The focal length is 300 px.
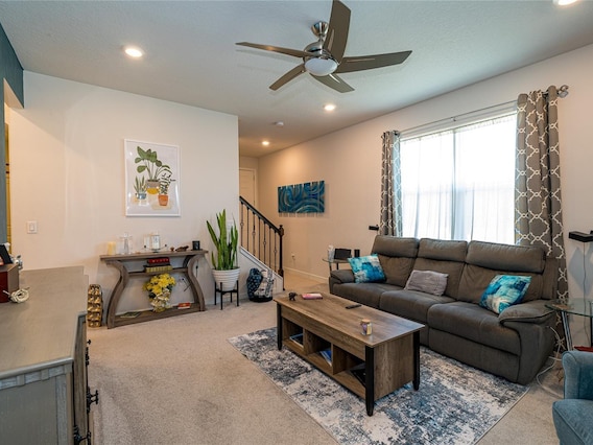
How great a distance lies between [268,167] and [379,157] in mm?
3328

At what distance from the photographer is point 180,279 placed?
13.7 feet

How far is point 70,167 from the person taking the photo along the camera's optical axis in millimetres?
3481

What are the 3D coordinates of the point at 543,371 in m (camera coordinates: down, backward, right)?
(1.23, -2.47, 2.05)

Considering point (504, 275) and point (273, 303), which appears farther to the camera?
point (273, 303)

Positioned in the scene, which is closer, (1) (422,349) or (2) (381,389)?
(2) (381,389)

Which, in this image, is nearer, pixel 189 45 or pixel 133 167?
pixel 189 45

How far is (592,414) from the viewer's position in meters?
1.27

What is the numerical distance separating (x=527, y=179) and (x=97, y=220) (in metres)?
4.79

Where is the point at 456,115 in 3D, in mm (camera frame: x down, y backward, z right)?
(-1309, -3650, 1963)

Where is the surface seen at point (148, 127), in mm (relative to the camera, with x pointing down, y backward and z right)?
(-1238, -3956, -1931)

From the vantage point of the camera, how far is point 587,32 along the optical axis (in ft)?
8.17

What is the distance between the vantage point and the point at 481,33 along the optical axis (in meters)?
2.50

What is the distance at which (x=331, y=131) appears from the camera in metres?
5.45

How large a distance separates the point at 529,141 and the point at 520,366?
2.12 meters

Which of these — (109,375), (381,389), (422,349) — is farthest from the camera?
(422,349)

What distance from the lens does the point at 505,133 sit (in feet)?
10.7

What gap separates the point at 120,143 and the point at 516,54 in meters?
4.43

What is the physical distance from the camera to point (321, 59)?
206 cm

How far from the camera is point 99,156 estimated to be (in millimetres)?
3656

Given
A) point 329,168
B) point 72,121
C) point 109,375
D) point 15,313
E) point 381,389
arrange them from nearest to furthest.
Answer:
point 15,313
point 381,389
point 109,375
point 72,121
point 329,168

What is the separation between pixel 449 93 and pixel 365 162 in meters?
1.52

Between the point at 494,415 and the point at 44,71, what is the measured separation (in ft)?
16.6
